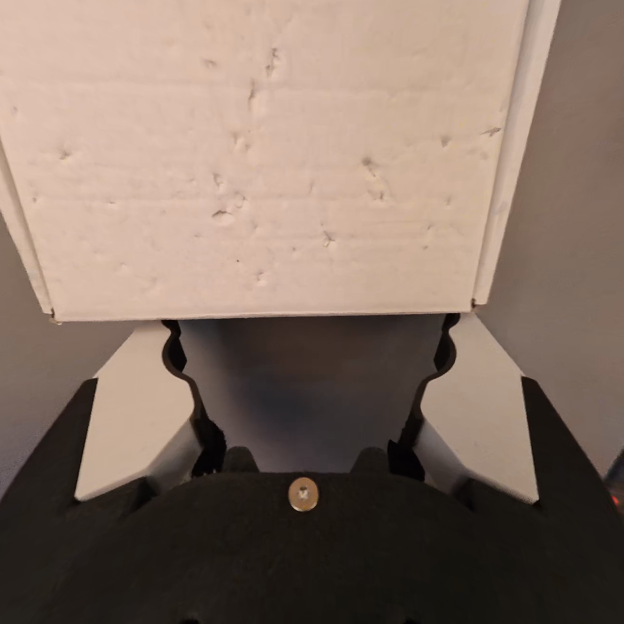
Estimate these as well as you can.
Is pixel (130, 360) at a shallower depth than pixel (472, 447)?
no
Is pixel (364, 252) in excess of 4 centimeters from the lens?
yes
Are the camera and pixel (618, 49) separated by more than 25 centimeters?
no
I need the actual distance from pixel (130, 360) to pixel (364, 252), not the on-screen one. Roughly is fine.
Approximately 9 centimeters.
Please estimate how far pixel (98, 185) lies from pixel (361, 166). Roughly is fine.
I'd say 8 centimeters.
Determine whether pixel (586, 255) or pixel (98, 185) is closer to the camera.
Pretty sure it's pixel (98, 185).
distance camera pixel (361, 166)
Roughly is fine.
The depth is 8 centimeters.
